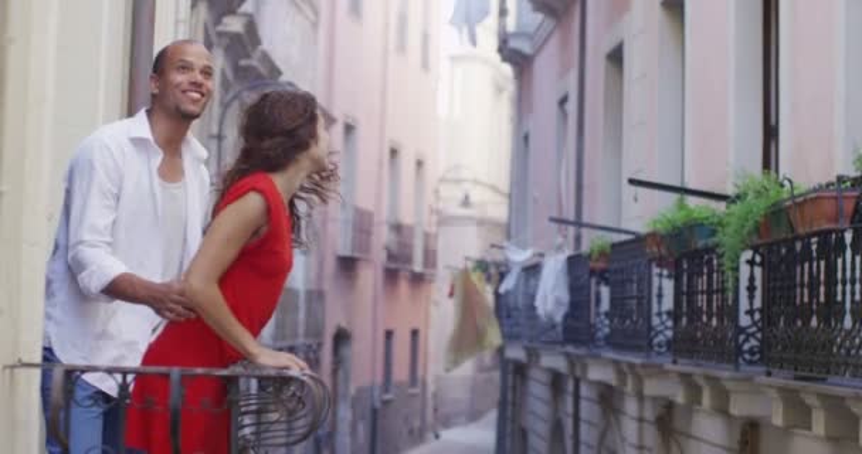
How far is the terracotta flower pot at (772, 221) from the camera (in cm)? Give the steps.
Opposite edges: (757, 228), (793, 229)
Physical span ≈ 20.0 cm
Span in pixels = √((793 - 757)² + (229 - 228)²) = 36 px
Focal length ≈ 1660 px
Distance = focal length × physical span / span in pixels = 1660 × 20.0 / 36 = 922.2 cm
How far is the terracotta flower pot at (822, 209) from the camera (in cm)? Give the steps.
Opposite edges: (785, 207), (859, 195)
Physical span ≈ 36.9 cm
Span in pixels = √((859 - 785)² + (207 - 195)²) = 75 px
Distance = focal length × physical span / span in pixels = 1660 × 36.9 / 75 = 816.7 cm
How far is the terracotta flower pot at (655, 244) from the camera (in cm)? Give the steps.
Opposite edges: (655, 231), (655, 257)
Physical span ≈ 19.6 cm
Span in pixels = 257 - 231 = 26 px
Distance = focal length × physical span / span in pixels = 1660 × 19.6 / 26 = 1251.4 cm
